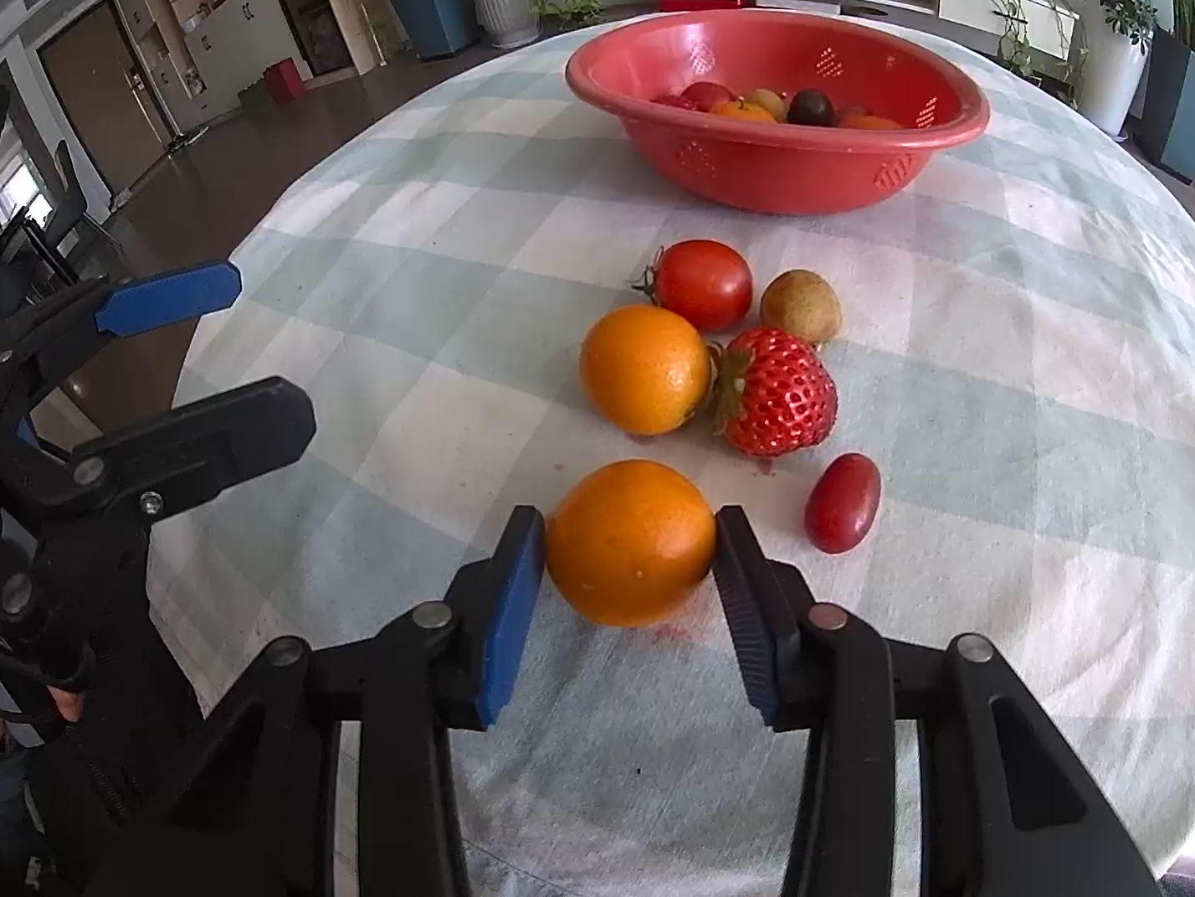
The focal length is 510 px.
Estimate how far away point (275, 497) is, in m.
0.15
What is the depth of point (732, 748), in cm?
9.8
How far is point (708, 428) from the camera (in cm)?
15.1
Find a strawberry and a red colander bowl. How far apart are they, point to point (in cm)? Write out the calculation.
Strawberry: pixel (777, 399), depth ≈ 12.3 cm
Red colander bowl: pixel (745, 165), depth ≈ 16.5 cm
Difference in the image plane ≈ 8.2 cm
Depth difference = 16.5 - 12.3 = 4.2 cm
Distance = √(difference in the image plane² + depth difference²) = √(8.2² + 4.2²) = 9.2 cm
